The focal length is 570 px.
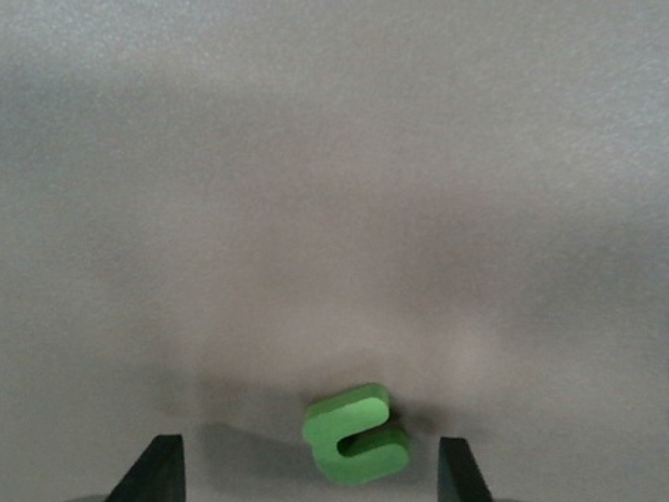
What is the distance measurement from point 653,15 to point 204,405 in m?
0.147

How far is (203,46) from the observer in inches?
5.34

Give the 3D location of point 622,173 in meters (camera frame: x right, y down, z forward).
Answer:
(0.069, -0.019, 0.135)

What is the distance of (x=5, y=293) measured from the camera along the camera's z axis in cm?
15.3

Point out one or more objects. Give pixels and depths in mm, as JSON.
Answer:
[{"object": "small green letter", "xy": [356, 433], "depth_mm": 156}]

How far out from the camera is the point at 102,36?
13.7cm

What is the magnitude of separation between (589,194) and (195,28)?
0.333ft

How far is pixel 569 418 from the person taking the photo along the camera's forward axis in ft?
0.494

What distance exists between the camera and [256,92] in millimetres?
137

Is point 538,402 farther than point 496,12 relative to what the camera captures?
Yes

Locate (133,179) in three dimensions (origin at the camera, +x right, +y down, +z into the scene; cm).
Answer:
(-5.0, -1.8, 14.4)

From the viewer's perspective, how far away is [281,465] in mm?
159

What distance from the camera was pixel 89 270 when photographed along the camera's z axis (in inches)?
5.92

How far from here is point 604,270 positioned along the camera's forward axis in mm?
141

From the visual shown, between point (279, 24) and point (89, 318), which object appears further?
point (89, 318)

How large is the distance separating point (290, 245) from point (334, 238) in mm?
11

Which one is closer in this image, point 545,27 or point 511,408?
point 545,27

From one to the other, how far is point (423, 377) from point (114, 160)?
0.316ft
